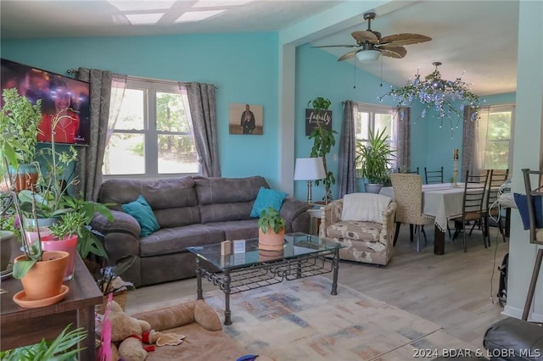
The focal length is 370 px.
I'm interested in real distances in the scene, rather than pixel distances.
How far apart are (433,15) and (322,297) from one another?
3.39m

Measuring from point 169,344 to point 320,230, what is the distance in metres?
2.79

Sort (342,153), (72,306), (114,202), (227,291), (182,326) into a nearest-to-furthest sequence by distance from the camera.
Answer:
(72,306), (182,326), (227,291), (114,202), (342,153)

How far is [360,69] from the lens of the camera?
6.32 metres

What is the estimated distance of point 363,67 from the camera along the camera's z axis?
20.6 ft

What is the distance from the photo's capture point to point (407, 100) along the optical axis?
6.98 meters

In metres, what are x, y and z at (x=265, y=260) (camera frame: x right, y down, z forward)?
(-0.04, 0.59, 2.70)

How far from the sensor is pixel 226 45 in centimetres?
481

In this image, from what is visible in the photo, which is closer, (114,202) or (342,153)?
(114,202)

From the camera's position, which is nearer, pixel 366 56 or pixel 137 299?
pixel 137 299

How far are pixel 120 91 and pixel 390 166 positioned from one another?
16.1 feet

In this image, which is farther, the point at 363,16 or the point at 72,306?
the point at 363,16

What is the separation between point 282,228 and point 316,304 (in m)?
0.66

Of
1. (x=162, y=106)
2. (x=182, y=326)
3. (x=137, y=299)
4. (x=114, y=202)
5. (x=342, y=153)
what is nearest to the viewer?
(x=182, y=326)

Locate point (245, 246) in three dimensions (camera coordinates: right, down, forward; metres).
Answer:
(-0.22, 0.56, 3.09)

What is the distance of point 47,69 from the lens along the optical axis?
371cm

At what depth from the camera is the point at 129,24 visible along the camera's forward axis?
3.70 metres

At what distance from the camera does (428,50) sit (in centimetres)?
519

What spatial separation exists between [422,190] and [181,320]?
156 inches

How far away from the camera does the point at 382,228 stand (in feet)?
12.8

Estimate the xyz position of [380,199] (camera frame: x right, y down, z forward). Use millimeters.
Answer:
(1277, 224, 4277)

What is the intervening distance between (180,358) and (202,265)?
1973 mm

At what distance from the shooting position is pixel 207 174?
4711mm
